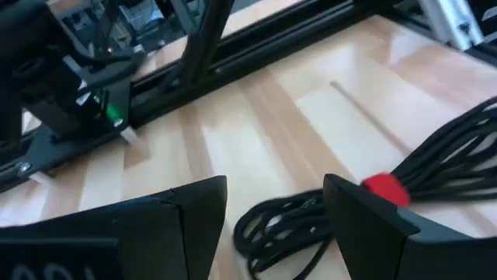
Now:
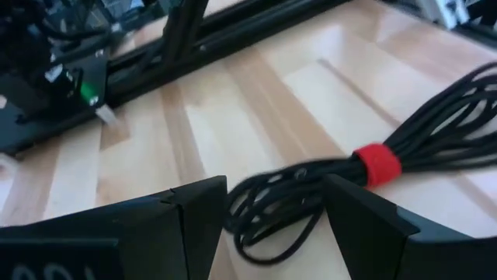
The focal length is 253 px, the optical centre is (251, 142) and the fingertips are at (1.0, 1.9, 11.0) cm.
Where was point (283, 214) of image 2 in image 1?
[295, 239]
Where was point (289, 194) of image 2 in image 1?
[300, 222]
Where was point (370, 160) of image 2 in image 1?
[377, 189]
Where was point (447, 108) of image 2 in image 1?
[458, 138]
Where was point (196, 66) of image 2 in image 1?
[211, 88]
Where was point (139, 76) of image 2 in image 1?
[159, 98]
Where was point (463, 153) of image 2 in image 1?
[472, 184]
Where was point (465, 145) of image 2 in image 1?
[475, 176]
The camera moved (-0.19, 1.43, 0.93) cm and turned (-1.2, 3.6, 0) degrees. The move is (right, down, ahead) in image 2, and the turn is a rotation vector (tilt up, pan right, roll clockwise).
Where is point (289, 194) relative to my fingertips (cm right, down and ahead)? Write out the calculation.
Same point in image 1: (300, 222)
Lens distortion: small
Without the rotation = (300, 222) rotated by (1.2, -3.6, 0) degrees = (283, 215)
Disparity in y = 215 − 194 = 21 px
Pixels from centre = 215 − 142 = 73 px
Depth = (focal length × move down − pixels from centre × move ahead) ÷ disparity = (253 × 1.43 − 73 × 0.93) ÷ 21 = (361.79 − 67.89) ÷ 21 = 293.9 ÷ 21 = 14.0 cm
Right of the camera = (x − centre x) × depth ÷ focal length = (289 − 251) × 14.0 ÷ 253 = 2.1 cm
Down from the camera = (y − centre y) × depth ÷ focal length = (194 − 142) × 14.0 ÷ 253 = 2.9 cm
From the fingertips = (right, down, depth) − fingertips = (2.1, 2.9, 14.0) − (1.0, 1.9, 11.0) = (1.1, 1.0, 3.0) cm
Between the fingers? no
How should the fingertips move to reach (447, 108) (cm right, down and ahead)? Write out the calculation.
Same point in image 1: (458, 138)
Lens distortion: small
Without the rotation = (458, 138) rotated by (1.2, -3.6, 0) degrees = (433, 133)
Disparity in y = 133 − 108 = 25 px
Pixels from centre = 133 − 142 = -9 px
Depth = (focal length × move down − pixels from centre × move ahead) ÷ disparity = (253 × 1.43 − (-9) × 0.93) ÷ 25 = (361.79 − (-8.37)) ÷ 25 = 370.16 ÷ 25 = 14.8 cm
Right of the camera ≈ 11.7 cm
Down from the camera ≈ -2.0 cm
From the fingertips = (right, down, depth) − fingertips = (11.7, -2.0, 14.8) − (1.0, 1.9, 11.0) = (10.7, -3.9, 3.8) cm
Between the fingers? no
